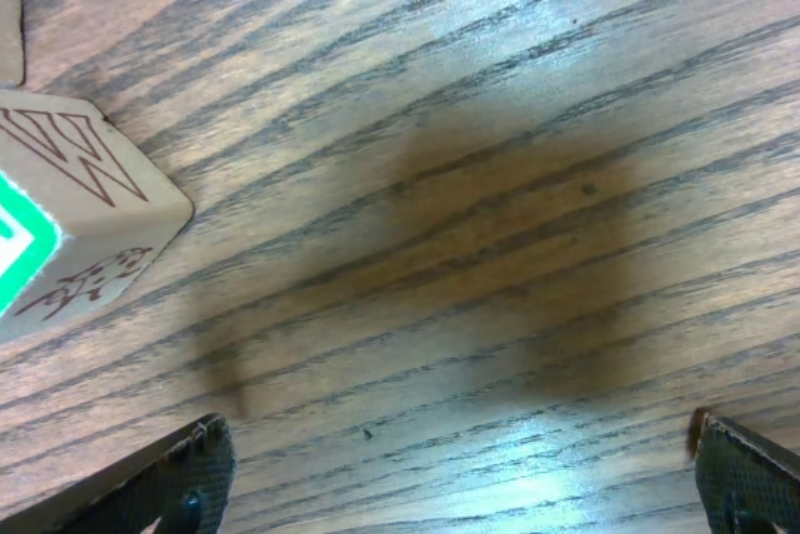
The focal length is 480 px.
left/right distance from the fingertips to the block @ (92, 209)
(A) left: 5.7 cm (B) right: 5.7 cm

(A) left: 5.7 cm

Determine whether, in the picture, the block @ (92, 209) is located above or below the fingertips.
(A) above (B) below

(A) above

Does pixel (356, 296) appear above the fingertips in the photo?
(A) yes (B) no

(A) yes

